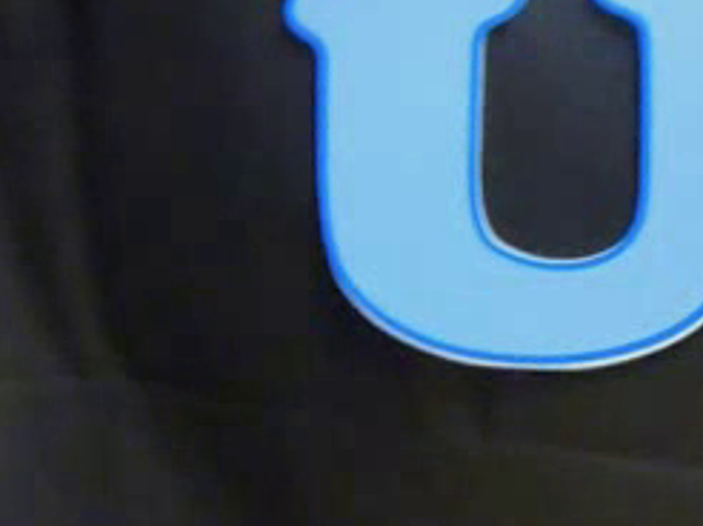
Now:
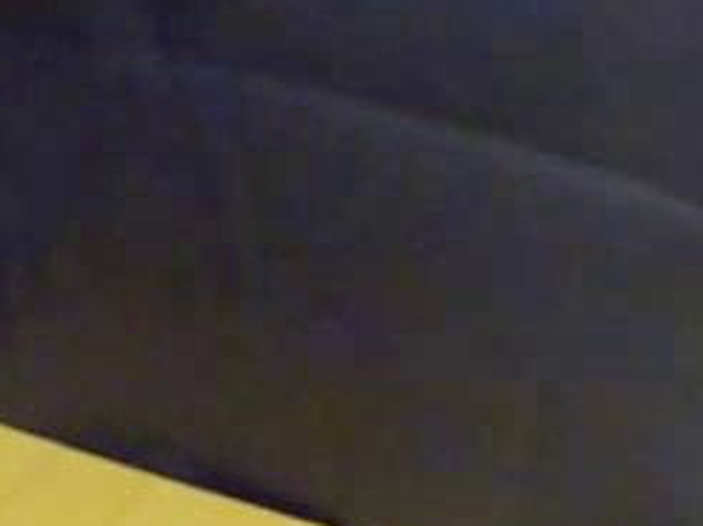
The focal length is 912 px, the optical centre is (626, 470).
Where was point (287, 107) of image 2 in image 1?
[553, 459]
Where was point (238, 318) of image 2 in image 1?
out of view
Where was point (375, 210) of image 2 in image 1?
[613, 509]
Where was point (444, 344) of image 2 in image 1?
out of view
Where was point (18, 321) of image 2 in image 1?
out of view
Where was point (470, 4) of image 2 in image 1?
[640, 393]
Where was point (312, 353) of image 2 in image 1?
out of view
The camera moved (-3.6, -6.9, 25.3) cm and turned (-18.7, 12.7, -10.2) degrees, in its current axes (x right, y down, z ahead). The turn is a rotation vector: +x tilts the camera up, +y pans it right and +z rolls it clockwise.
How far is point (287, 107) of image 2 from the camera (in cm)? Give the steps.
Match in image 1: (553, 459)
Lens distortion: too large to triangulate
Depth by eye ≈ 28.3 cm
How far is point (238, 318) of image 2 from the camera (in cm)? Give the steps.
Match in image 1: out of view, so can't triangulate
Depth by eye ≈ 35.0 cm
